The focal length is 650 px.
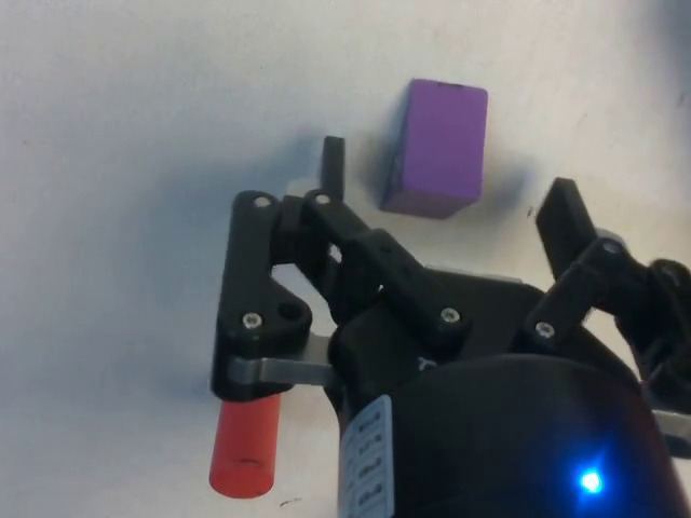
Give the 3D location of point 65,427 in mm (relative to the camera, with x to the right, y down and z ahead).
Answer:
(-155, 87, 365)

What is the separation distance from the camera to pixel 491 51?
0.757ft

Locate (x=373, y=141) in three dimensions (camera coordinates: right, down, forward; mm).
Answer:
(10, -50, 253)

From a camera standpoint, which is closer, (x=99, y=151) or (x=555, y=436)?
(x=555, y=436)

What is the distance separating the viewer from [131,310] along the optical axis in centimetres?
30.8

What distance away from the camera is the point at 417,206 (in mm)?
255

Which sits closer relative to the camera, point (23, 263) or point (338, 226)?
point (338, 226)

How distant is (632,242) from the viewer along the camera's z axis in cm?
28.5

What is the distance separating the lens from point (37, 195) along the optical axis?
26.7cm

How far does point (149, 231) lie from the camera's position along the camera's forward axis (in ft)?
0.916

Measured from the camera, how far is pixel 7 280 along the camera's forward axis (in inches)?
11.65

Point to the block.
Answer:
[437, 147]

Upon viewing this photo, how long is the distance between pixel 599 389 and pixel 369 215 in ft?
0.546

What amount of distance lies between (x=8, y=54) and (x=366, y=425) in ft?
0.637

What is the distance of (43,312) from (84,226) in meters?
0.058

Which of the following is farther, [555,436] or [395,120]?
[395,120]

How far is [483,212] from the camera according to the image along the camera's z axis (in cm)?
27.4

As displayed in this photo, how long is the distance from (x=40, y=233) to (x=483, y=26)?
0.643 feet
